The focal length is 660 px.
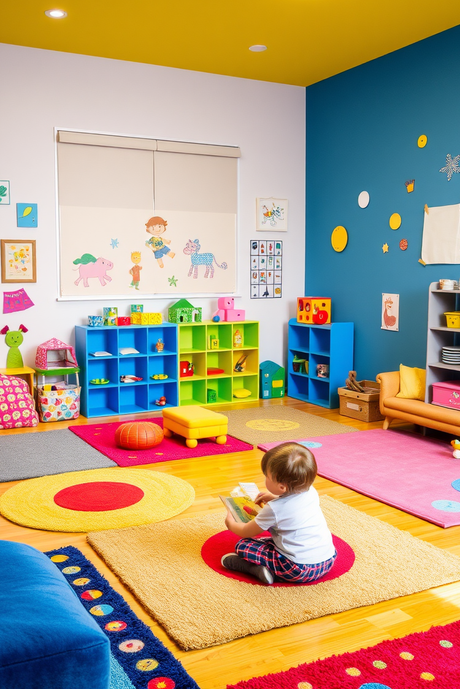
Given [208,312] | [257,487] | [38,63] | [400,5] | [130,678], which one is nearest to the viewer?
[130,678]

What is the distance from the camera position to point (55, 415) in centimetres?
545

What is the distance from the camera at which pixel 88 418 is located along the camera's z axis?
221 inches

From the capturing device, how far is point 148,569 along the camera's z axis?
2.80m

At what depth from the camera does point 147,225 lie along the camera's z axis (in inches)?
237

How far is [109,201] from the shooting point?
5837 millimetres

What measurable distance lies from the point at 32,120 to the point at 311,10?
2.44m

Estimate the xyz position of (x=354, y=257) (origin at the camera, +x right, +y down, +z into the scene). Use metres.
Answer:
(1.17, -0.82, 6.26)

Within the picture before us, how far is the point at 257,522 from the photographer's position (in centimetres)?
266

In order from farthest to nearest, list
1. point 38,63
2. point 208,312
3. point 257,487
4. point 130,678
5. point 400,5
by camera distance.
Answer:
1. point 208,312
2. point 38,63
3. point 400,5
4. point 257,487
5. point 130,678

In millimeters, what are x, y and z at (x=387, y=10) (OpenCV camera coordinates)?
(1105, -2352, 4638)

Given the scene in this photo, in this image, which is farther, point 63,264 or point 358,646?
point 63,264

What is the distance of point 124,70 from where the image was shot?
581 centimetres

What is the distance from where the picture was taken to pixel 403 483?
3.94m

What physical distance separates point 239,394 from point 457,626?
13.7ft

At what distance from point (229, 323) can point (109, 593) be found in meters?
3.88

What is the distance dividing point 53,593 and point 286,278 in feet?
18.1

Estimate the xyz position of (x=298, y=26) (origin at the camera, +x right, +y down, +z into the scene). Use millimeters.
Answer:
(515, -2396, 4960)

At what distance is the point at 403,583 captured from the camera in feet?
8.85

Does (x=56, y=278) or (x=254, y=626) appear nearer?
(x=254, y=626)

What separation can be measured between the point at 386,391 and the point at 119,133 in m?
3.20

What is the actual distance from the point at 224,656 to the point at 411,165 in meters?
4.43

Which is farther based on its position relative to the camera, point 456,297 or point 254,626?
point 456,297
